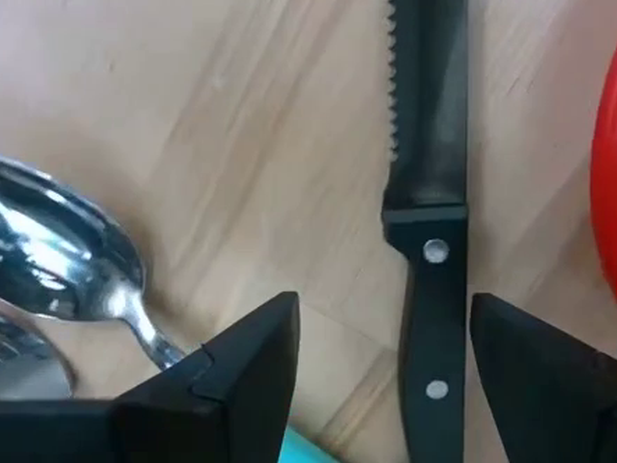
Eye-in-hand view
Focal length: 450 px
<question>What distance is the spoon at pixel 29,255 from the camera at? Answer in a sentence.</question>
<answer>The depth of the spoon at pixel 29,255 is 11.1 cm.</answer>
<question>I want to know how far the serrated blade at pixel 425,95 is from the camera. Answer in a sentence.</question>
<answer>The serrated blade at pixel 425,95 sits 9.9 cm from the camera.</answer>
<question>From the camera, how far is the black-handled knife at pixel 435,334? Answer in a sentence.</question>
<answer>The estimated depth of the black-handled knife at pixel 435,334 from the camera is 11.2 cm.</answer>
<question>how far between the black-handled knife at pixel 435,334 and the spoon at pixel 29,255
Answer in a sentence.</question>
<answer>The black-handled knife at pixel 435,334 and the spoon at pixel 29,255 are 9.9 cm apart.</answer>
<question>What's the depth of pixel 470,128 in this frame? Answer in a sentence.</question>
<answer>The distance between the camera and pixel 470,128 comes out to 10.3 cm.</answer>
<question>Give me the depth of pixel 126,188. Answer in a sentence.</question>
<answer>In this image, the depth of pixel 126,188 is roughly 11.5 cm.</answer>
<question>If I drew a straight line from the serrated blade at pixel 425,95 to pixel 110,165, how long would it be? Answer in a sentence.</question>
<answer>From the serrated blade at pixel 425,95 to pixel 110,165 it is 7.6 cm.</answer>
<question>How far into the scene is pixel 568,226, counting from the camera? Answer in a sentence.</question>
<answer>The distance from the camera to pixel 568,226 is 10.8 cm.</answer>
